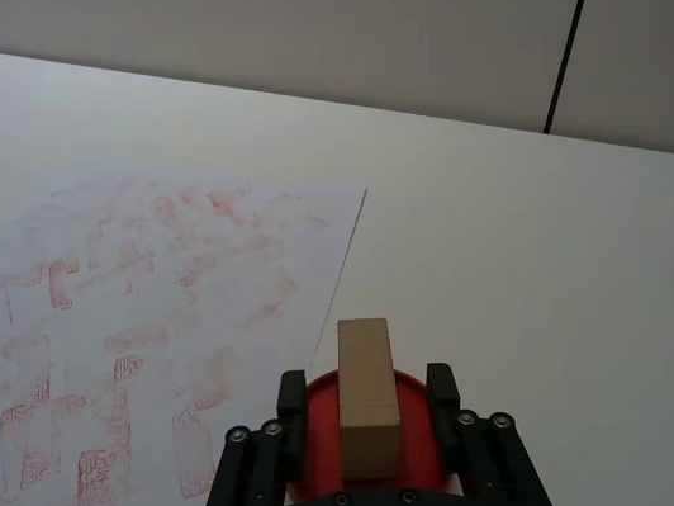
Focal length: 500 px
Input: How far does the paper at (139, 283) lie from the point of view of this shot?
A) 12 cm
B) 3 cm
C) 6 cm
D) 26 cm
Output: D)
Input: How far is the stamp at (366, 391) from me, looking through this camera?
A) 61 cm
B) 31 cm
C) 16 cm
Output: C)
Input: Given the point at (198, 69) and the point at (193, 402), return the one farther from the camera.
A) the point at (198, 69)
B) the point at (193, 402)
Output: A)
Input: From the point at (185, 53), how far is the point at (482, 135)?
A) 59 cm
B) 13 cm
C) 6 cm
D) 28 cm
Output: D)
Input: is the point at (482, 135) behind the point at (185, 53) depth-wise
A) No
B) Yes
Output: A)
